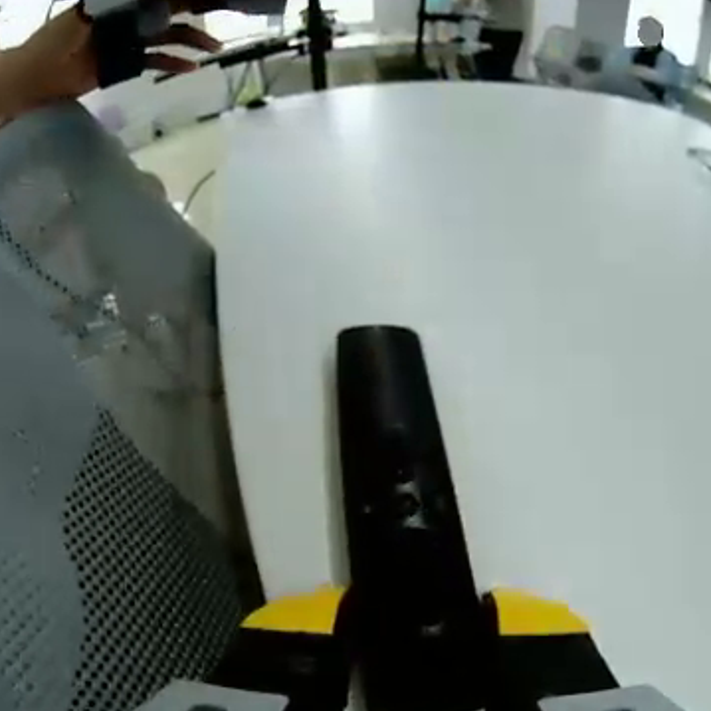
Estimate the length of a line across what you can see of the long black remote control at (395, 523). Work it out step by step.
Actual size ≈ 3.3 cm
Edges: (347, 527), (459, 520)
Apparent size = √((459 - 347)² + (527 - 520)²) = 112 px
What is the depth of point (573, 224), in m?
0.272
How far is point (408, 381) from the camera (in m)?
0.142
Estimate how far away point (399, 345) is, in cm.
15.2
